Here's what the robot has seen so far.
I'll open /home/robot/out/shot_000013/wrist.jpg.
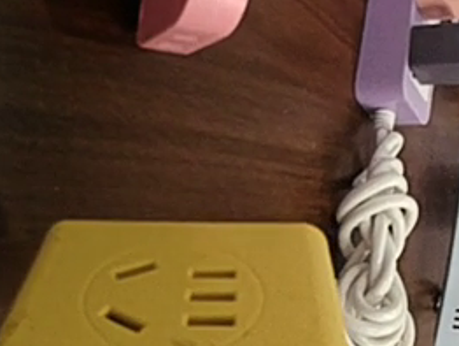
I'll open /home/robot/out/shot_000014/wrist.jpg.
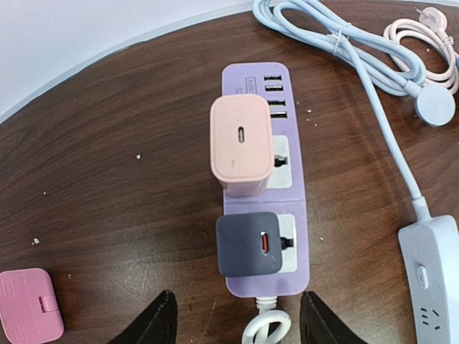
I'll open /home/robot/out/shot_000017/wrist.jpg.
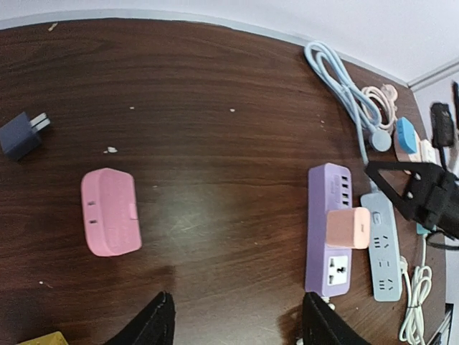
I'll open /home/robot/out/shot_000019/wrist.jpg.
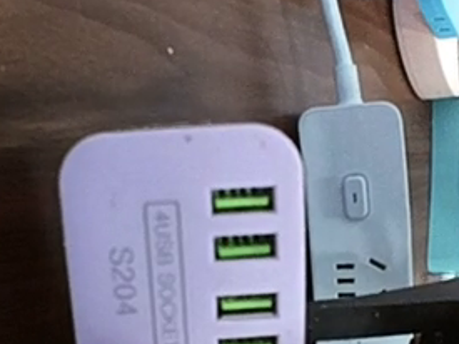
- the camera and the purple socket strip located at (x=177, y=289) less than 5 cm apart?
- no
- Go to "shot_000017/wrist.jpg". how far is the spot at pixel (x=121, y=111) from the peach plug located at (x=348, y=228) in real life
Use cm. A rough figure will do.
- 26 cm
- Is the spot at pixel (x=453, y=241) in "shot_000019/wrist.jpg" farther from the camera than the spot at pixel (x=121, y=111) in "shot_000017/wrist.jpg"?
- yes
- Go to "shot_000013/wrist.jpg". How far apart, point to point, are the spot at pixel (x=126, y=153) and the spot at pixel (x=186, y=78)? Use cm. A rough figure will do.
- 4 cm
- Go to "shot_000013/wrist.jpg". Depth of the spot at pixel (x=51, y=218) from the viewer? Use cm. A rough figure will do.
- 17 cm
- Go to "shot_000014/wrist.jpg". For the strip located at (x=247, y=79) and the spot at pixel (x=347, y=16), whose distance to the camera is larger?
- the spot at pixel (x=347, y=16)
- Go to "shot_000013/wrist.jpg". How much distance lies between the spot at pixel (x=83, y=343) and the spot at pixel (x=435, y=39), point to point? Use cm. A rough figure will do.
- 28 cm
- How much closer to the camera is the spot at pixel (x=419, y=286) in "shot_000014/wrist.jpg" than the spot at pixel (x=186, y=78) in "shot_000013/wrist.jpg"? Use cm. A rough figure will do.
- 9 cm
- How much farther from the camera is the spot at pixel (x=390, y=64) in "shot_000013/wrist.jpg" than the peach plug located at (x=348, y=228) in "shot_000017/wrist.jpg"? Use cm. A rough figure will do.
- 10 cm
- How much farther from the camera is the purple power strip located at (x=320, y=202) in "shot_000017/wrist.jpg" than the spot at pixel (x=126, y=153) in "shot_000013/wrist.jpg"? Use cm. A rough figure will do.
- 7 cm
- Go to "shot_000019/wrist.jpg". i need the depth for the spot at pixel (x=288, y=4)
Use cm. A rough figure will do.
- 25 cm
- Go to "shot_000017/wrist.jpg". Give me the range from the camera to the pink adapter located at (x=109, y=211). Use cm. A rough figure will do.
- 16 cm
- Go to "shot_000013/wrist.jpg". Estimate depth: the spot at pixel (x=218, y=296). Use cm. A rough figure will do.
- 10 cm
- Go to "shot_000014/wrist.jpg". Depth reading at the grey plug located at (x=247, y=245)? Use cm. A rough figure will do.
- 10 cm
